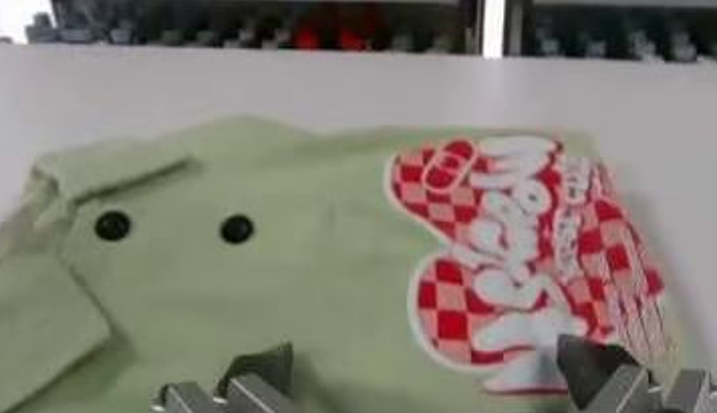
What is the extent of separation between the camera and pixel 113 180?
0.287 metres

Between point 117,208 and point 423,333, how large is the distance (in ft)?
0.459

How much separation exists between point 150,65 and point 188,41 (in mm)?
808

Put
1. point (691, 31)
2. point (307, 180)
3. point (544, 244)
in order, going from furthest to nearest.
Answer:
point (691, 31), point (307, 180), point (544, 244)

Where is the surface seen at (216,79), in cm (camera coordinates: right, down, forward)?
(-10.4, -9.4, 50.2)

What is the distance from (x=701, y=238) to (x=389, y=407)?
0.628ft

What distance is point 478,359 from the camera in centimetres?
21.2

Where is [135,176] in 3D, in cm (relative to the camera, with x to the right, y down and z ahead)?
(-9.3, -1.3, 28.8)

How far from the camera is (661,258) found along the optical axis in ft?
0.964

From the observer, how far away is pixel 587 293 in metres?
0.237

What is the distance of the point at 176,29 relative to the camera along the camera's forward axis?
1.318 m

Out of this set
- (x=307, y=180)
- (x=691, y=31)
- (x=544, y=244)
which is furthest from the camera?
(x=691, y=31)

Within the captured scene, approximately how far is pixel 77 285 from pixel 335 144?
0.125m

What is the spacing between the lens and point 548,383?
0.223 m

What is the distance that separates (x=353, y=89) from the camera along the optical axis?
473 millimetres

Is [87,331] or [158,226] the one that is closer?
[87,331]

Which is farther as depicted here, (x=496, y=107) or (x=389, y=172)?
(x=496, y=107)

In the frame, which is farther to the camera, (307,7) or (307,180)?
(307,7)

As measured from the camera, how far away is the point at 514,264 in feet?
0.819

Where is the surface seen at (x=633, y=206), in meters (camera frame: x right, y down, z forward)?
(0.142, 0.000, 0.330)

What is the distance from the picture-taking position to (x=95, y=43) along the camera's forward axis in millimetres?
1232

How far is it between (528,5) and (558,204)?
77.2 cm

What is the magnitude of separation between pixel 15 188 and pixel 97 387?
201mm
